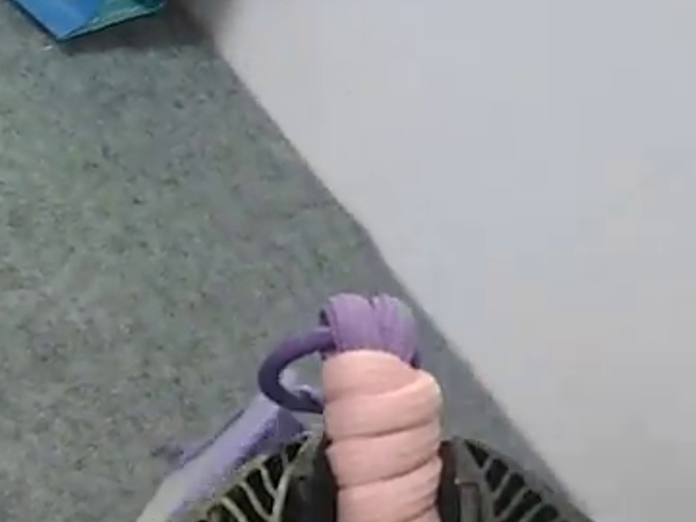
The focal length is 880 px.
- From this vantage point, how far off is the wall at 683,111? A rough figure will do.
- 38 cm.
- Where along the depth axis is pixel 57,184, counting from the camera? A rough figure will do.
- 41 cm.
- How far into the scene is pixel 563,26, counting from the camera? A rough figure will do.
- 39 cm.
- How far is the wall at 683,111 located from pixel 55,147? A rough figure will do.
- 29 cm.
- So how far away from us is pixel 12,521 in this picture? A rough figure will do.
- 32 cm.
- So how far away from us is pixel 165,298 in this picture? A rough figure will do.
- 40 cm.
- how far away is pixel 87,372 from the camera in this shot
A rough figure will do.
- 36 cm.
